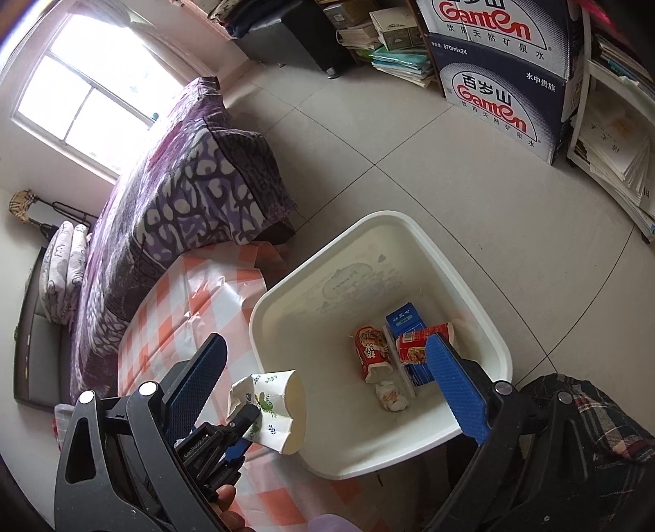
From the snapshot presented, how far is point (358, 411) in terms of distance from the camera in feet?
1.16

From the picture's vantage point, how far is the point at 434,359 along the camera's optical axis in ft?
0.33

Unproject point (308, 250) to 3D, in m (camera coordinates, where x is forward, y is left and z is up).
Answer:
(0.626, 0.048, 0.042)

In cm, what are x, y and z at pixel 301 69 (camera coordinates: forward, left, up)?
(110.3, 14.8, 111.8)

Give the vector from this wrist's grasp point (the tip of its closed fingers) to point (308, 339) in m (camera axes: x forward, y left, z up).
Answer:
(0.235, 0.030, -0.071)

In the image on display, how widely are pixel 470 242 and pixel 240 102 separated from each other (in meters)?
1.65

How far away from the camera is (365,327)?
45.2 cm

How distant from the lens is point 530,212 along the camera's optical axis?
1.264ft

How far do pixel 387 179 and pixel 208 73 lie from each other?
2.01m

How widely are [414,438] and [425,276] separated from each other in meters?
0.23

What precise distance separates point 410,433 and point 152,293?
56.8cm

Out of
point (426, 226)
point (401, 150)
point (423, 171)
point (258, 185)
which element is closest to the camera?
point (258, 185)

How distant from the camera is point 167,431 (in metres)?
0.06

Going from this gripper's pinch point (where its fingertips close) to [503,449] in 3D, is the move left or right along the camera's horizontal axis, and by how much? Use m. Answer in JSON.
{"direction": "right", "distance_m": 0.044}

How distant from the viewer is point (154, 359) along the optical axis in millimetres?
381

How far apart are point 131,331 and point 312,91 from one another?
1.13 meters

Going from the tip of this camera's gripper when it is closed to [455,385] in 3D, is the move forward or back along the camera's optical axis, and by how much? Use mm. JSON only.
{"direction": "back", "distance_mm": 50}

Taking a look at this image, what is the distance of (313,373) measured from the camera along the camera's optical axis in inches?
13.01

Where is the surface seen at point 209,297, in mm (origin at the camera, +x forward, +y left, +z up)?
(363, 185, -48)

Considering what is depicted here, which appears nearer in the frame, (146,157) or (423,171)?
(423,171)

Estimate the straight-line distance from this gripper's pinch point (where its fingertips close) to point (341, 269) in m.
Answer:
0.18

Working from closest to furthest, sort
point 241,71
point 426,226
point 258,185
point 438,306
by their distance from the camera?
point 438,306 → point 258,185 → point 426,226 → point 241,71

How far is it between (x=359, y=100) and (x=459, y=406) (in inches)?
36.86

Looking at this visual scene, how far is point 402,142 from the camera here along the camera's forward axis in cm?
59.8

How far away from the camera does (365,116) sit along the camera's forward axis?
2.305ft

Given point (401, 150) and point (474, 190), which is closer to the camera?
point (474, 190)
